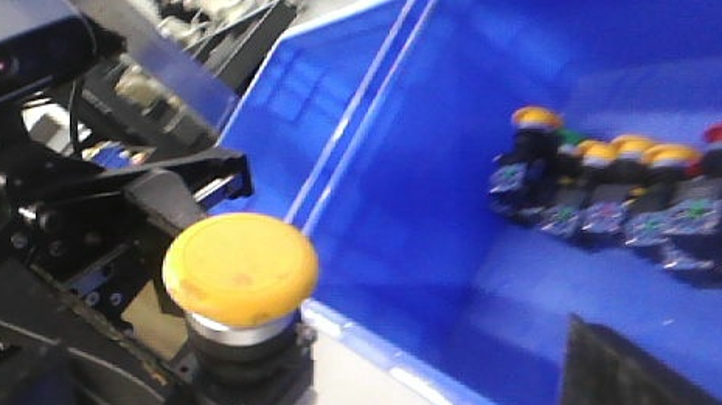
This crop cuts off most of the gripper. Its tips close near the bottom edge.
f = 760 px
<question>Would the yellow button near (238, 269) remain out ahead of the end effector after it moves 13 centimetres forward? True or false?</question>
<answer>false</answer>
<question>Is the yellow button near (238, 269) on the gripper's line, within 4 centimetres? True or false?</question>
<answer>true</answer>
